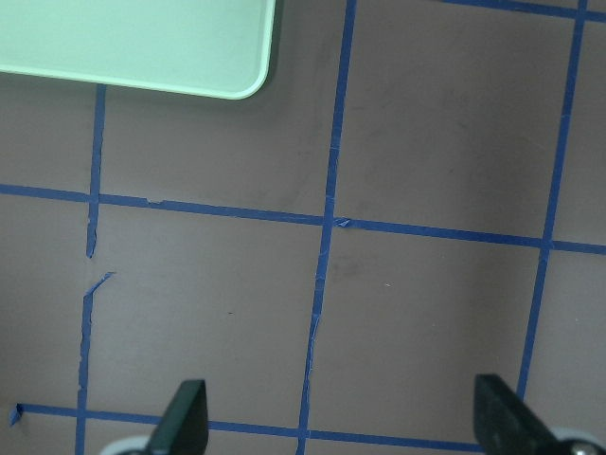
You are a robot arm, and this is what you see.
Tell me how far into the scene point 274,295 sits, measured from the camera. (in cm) 47.0 centimetres.
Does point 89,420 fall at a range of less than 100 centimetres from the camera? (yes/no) Yes.
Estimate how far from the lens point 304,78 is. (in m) 0.445 metres.
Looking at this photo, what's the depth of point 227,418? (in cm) 48.4 centimetres.
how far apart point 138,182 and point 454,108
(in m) 0.333 metres.
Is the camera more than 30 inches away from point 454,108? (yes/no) No.
